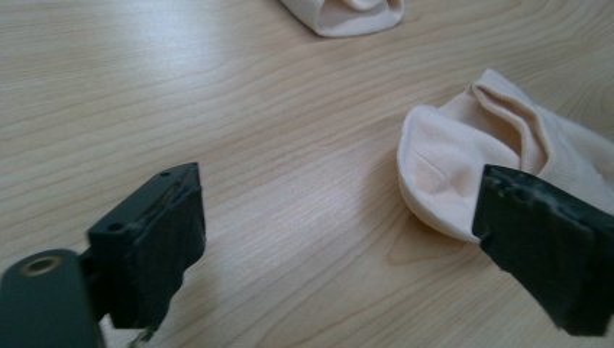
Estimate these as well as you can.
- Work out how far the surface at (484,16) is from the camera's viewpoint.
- 25.4 cm, roughly.
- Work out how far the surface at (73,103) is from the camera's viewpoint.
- 13.7 cm, roughly.
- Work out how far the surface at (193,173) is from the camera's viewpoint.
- 8.9 cm, roughly.
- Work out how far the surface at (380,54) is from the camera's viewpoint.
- 19.9 cm, roughly.
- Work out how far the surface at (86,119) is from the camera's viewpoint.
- 13.4 cm, roughly.
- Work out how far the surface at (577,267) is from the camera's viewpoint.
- 6.3 cm, roughly.
